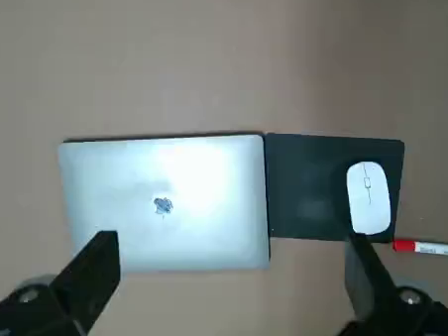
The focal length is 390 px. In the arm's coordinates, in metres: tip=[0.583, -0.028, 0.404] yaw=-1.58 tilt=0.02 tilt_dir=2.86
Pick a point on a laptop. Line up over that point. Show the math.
Laptop: pixel (166, 200)
Spot straight below the gripper: (256, 104)
Error right in the image ≈ -0.135 m
Error up in the image ≈ -0.143 m
Image right, in the arm's axes = (cos(yaw), sin(yaw)) = (cos(-1.58), sin(-1.58)) = (-0.009, -1.000)
Image up, in the arm's axes = (-sin(yaw), cos(yaw)) = (1.000, -0.009)
Move = error right × image right + error up × image up = -0.135 × (-0.009, -1.000) + (-0.143) × (1.000, -0.009) = (-0.142, 0.136) m
New position = tip + move = (0.583, -0.028) + (-0.142, 0.136) = (0.441, 0.108) m
Length of the move = √((-0.142)² + 0.136²) = 0.197 m
Lined up before the move (within 0.02 m)? 0.197 ≥ 0.02, so no
